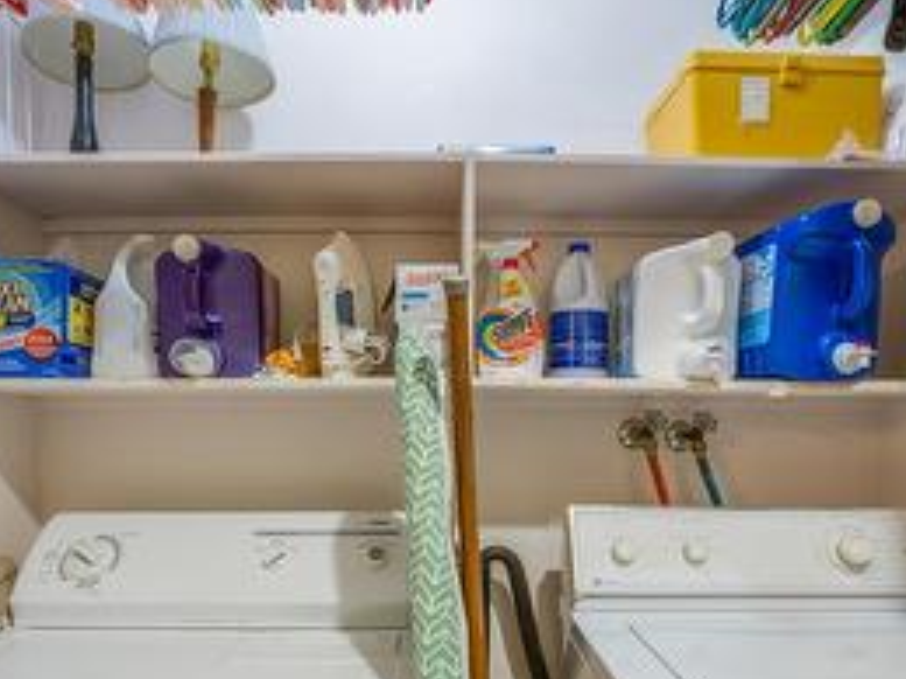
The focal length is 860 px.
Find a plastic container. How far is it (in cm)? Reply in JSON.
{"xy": [771, 106], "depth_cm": 115.9}
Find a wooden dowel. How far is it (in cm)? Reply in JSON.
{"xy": [473, 642], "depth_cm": 91.3}
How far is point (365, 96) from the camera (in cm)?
134.4
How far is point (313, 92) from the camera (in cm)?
134.2
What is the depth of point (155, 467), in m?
1.36
